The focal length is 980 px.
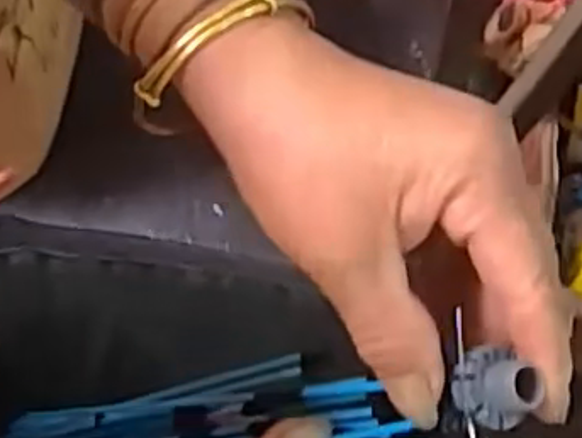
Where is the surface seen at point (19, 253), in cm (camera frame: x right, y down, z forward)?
(-14.1, 1.8, 50.7)

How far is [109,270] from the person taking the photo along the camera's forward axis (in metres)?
0.514

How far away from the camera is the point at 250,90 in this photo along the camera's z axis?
0.906ft

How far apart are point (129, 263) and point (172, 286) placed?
0.085ft

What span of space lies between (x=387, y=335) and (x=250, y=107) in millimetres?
74

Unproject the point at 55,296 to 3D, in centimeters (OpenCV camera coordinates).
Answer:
(-12.2, 4.0, 50.4)

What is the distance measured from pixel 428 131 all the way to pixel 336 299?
0.175 ft

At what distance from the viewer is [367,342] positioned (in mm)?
276

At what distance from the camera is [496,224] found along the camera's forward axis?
0.264 m

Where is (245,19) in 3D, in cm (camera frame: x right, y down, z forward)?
(-1.3, -5.8, 28.5)

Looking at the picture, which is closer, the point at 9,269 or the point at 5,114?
the point at 9,269

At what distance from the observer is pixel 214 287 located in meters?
0.519

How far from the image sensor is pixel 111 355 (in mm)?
505

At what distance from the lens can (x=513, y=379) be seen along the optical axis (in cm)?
27.4

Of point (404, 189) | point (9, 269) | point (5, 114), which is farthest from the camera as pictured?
point (5, 114)

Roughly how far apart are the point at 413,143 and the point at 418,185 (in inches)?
0.45

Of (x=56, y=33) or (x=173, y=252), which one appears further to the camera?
(x=56, y=33)

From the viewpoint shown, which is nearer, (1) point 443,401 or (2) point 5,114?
(1) point 443,401

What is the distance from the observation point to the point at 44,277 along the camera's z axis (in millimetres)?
504

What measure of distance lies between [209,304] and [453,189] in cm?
27.0

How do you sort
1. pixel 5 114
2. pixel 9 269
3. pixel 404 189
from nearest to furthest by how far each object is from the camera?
pixel 404 189, pixel 9 269, pixel 5 114

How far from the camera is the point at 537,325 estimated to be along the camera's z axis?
0.890 ft

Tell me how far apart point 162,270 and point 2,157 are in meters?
0.353
